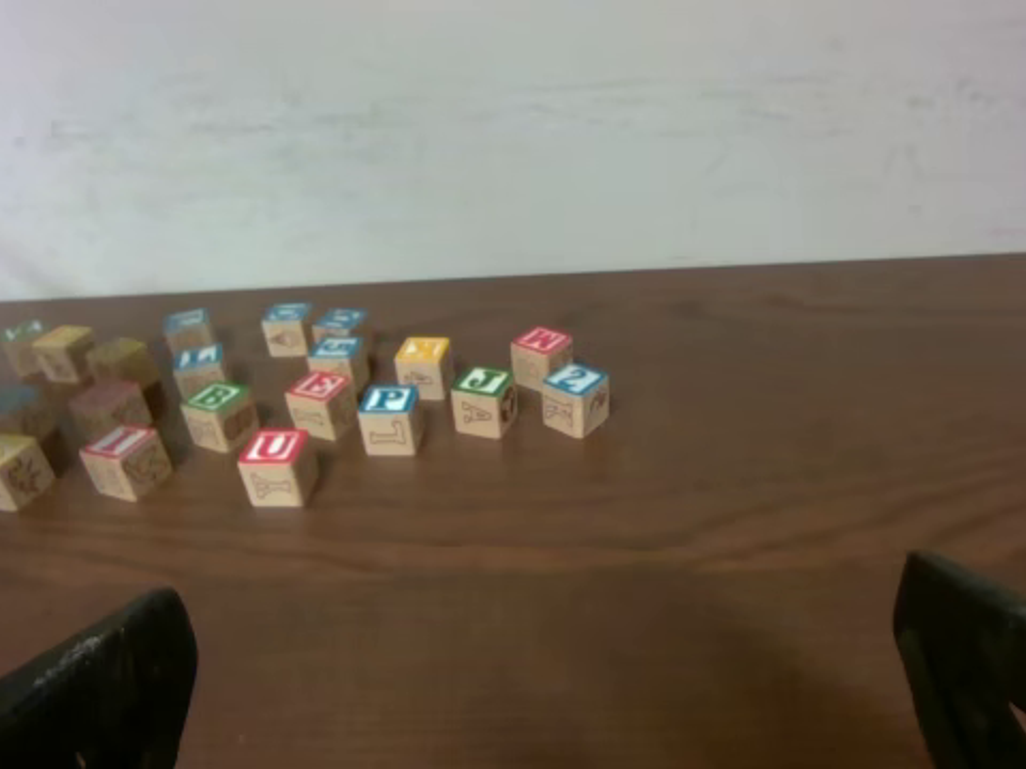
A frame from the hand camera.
What does the block at [276, 462] measure across in cm?

Maybe 4.0 centimetres.

How far is the block at [276, 462] from where the picture was taken in cm?

Around 35.9 centimetres.

